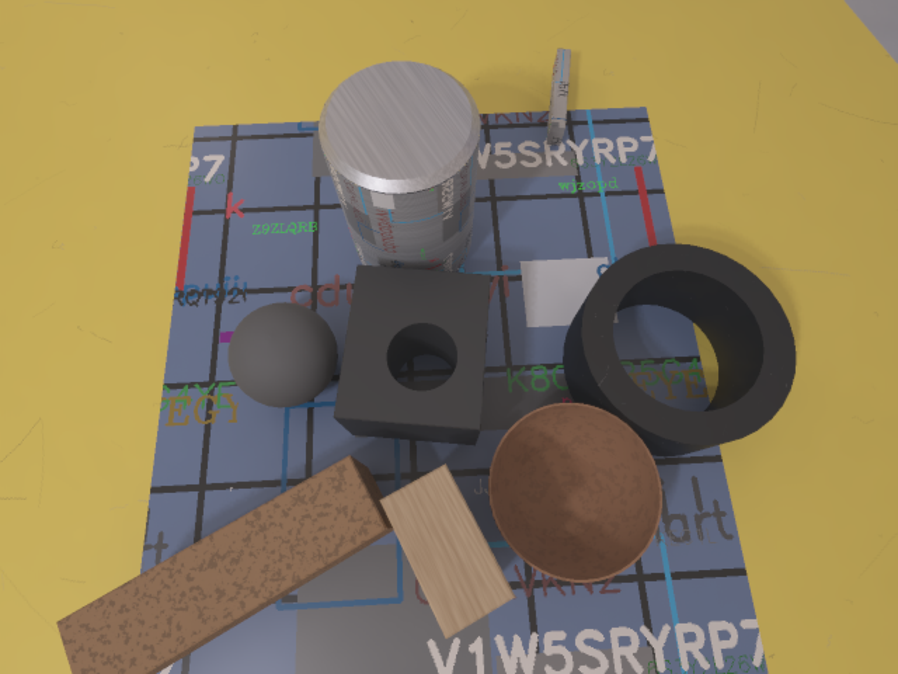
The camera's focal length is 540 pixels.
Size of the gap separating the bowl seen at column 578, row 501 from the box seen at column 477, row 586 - 9 mm
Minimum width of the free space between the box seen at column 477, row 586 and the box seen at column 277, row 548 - 4 mm
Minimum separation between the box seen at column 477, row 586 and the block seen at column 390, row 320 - 19 mm
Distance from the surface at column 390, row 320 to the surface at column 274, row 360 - 60 mm
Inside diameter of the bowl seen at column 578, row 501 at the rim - 80 mm
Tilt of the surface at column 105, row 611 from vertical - 90°
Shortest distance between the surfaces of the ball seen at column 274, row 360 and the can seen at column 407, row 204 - 44 mm
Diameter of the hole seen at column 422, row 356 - 35 mm
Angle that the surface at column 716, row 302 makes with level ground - 90°
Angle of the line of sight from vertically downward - 19°
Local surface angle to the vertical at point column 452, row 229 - 0°
